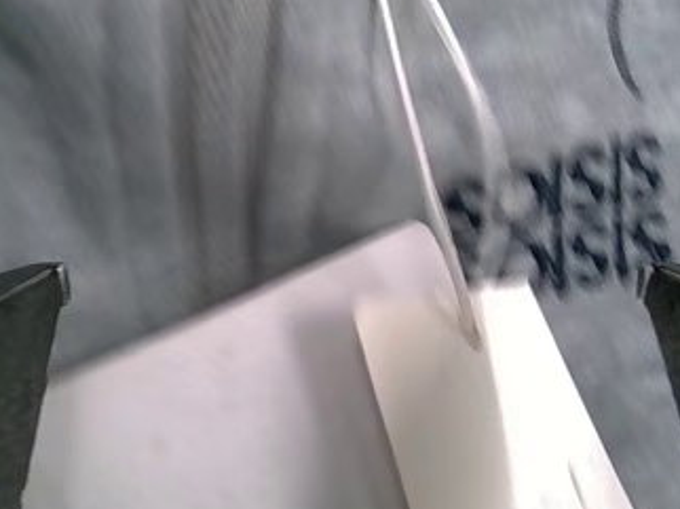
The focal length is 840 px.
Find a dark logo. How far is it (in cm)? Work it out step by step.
Pixel: (579, 214)
Opposite edges: (549, 156), (578, 288)
Apparent span = √((578 − 549)² + (288 − 156)²) = 135 px
Physical span ≈ 2.4 cm
Depth = focal length × physical span / apparent span = 840 × 2.4 / 135 = 14.9 cm
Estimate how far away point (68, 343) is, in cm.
10.3
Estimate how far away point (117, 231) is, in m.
0.107
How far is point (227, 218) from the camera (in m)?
0.114
